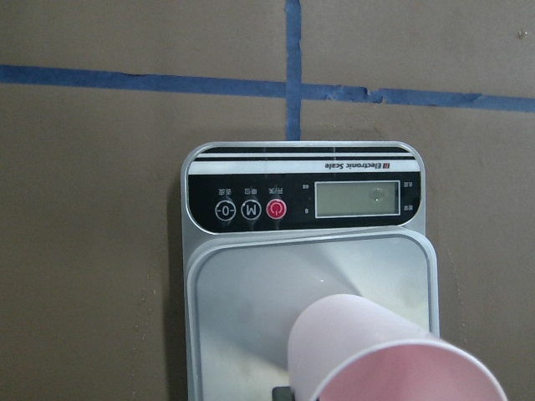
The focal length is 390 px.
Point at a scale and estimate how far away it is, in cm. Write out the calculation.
Position in the image: (292, 225)
Edge pixels: (184, 273), (435, 264)
Apparent span = √((435 - 184)² + (273 - 264)²) = 251 px
Physical span ≈ 14.4 cm
Distance = focal length × physical span / apparent span = 390 × 14.4 / 251 = 22.4 cm
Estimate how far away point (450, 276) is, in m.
0.270
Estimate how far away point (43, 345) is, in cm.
22.1
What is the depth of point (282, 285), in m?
0.211
